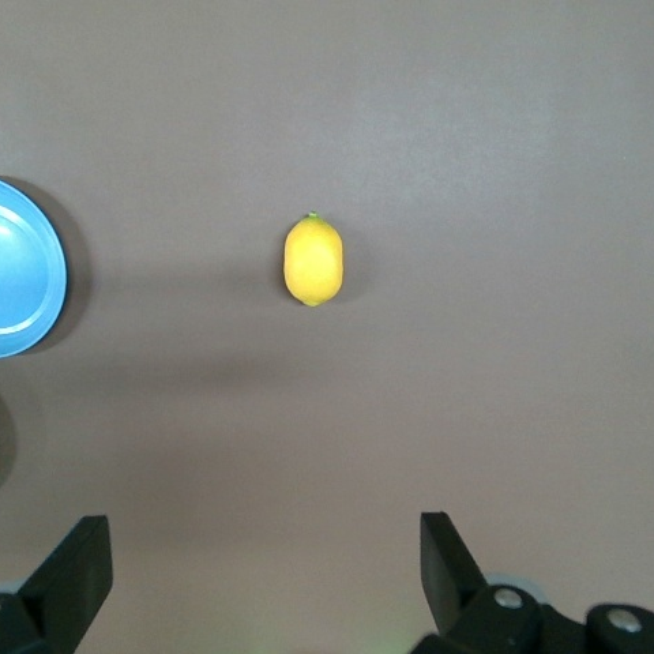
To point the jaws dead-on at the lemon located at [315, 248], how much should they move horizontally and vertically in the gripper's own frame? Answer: Move 1 in right and 4 in up.
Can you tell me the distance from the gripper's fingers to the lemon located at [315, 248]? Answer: Estimated at 14 in.
